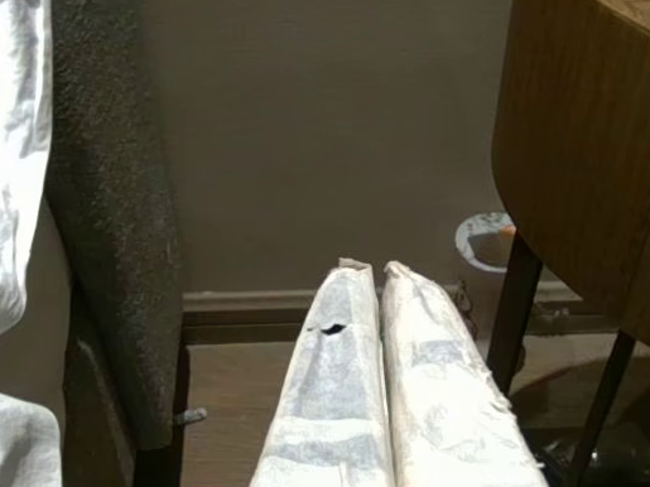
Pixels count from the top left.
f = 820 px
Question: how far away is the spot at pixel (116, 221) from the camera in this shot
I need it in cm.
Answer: ~61.1 centimetres.

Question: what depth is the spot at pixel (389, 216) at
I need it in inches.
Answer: ~37.1 inches.

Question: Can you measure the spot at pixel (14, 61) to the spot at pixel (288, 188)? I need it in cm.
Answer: ~51.2 centimetres.

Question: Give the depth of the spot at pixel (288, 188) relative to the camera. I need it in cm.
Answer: ~90.9 centimetres.

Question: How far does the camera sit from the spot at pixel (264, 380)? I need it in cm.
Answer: ~100.0 centimetres.

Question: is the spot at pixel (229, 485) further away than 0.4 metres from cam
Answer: Yes.

